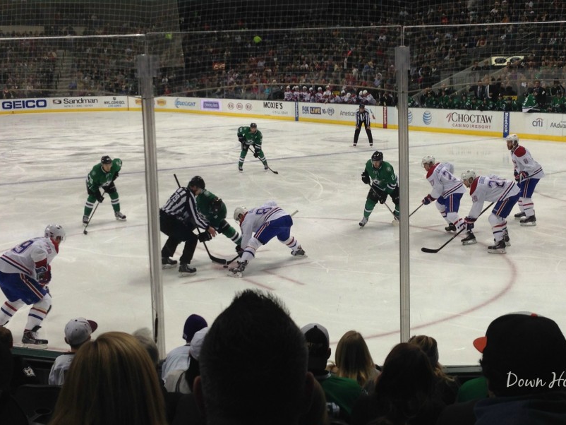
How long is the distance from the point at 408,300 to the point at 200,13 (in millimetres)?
13191

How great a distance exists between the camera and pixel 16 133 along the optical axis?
65.3 feet

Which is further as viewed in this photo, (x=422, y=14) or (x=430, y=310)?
(x=422, y=14)

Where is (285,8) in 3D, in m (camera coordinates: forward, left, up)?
(15.54, -0.05, 4.06)

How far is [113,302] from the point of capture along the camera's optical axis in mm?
6850

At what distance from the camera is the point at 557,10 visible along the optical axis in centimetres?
2071

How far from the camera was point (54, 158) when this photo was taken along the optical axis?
628 inches

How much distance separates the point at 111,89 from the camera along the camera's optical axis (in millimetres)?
4926

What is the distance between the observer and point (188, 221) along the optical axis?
309 inches

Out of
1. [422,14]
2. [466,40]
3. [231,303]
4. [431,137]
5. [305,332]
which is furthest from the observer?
[422,14]

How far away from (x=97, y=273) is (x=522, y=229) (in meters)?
5.10

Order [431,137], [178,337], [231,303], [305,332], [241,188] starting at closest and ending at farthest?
[231,303]
[305,332]
[178,337]
[241,188]
[431,137]

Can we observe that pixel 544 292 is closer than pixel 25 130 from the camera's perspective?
Yes

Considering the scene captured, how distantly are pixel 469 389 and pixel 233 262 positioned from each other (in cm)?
512

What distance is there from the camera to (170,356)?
13.1 ft

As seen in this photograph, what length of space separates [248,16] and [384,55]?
12292 mm

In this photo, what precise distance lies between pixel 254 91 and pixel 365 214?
2072 millimetres

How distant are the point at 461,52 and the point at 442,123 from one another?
13.2 metres

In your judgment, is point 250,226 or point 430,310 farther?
point 250,226

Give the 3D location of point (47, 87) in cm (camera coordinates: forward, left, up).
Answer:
(531, 159, 85)

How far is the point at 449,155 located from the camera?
15238 mm

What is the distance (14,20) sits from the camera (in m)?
11.6

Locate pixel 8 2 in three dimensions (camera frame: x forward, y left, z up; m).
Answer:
(11.77, 4.11, 3.15)
